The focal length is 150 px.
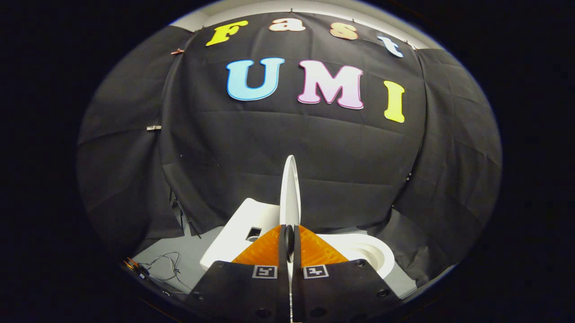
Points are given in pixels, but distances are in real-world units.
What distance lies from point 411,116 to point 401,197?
66.4 centimetres

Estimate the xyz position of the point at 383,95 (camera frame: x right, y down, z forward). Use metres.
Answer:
(0.520, -0.472, 0.619)

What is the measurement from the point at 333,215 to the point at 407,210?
580 mm

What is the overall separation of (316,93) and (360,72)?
31.8 cm

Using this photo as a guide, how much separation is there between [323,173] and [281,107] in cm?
45.5

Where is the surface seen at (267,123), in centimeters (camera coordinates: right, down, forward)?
(-12.3, -25.6, 70.2)

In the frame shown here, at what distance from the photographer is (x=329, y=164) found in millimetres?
769

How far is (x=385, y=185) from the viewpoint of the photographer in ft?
2.667

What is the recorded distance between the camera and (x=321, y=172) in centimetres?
78.4

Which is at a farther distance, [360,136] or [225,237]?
[360,136]

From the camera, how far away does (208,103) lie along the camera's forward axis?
0.656 m

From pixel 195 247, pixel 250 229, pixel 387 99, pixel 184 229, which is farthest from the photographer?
pixel 184 229

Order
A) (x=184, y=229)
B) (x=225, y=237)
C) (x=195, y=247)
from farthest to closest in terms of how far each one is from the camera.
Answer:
(x=184, y=229)
(x=195, y=247)
(x=225, y=237)

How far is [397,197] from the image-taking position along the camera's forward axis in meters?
0.858

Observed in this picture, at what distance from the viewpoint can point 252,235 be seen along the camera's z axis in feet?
1.184

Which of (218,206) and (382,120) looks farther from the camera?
(218,206)

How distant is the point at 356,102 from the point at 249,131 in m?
0.588

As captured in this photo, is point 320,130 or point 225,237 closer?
point 225,237

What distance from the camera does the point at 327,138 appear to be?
28.43 inches

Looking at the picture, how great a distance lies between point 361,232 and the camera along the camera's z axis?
102.3 centimetres

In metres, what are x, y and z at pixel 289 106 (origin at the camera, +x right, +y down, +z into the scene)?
(-0.015, -0.344, 0.672)

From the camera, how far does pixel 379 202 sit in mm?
862

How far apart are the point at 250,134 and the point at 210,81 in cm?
46.8
